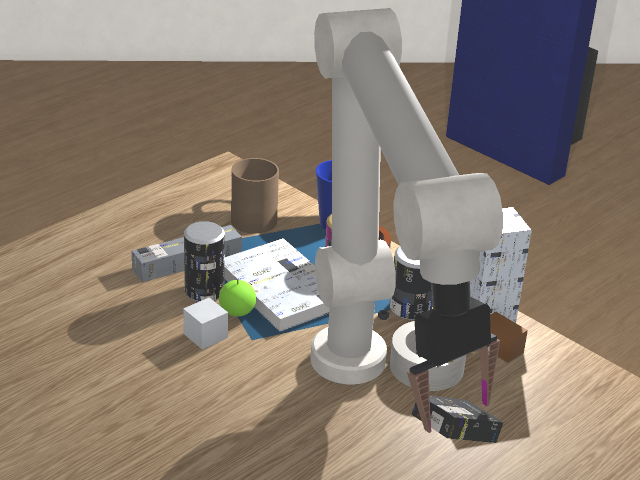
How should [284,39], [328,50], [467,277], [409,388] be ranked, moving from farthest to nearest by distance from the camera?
1. [284,39]
2. [409,388]
3. [328,50]
4. [467,277]

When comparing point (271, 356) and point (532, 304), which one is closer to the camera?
point (271, 356)

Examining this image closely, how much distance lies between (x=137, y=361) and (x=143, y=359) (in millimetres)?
10

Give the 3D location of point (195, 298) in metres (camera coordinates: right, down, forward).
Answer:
(-0.206, 0.097, 2.015)

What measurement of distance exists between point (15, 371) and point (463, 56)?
259.0 cm

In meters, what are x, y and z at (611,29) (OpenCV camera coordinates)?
(1.155, -0.834, 4.837)

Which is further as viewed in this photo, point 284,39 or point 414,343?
point 284,39

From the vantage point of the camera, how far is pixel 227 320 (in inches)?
75.79

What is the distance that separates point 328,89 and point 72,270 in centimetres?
262.3

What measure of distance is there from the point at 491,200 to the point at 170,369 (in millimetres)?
708

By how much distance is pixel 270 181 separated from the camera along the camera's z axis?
2161mm

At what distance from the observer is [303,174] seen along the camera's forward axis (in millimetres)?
4041

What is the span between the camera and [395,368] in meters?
1.875

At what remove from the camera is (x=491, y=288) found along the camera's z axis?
1.940m

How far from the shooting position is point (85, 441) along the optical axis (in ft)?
5.667

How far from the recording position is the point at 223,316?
191.4 centimetres

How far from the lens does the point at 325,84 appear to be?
462.5cm
